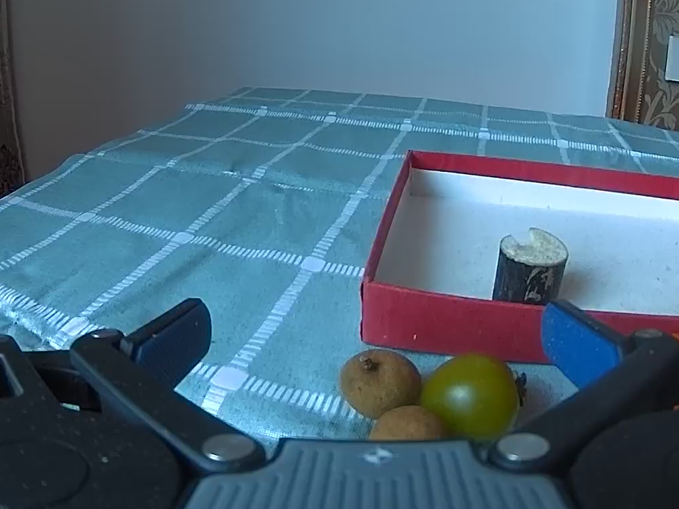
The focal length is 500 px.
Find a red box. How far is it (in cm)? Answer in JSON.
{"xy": [450, 208], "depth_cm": 35.6}
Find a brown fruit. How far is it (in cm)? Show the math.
Position in the image: (378, 382)
Edges: (342, 395), (415, 367)
Apparent span = √((415 - 342)² + (395 - 367)²) = 78 px
True span ≈ 2.8 cm
Depth = focal length · true span / apparent span = 500 · 2.8 / 78 = 17.9 cm
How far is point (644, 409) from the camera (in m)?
0.07
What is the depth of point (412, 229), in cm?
32.2
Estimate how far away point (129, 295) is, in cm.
23.8
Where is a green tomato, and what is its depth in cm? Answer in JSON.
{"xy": [472, 391], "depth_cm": 15.9}
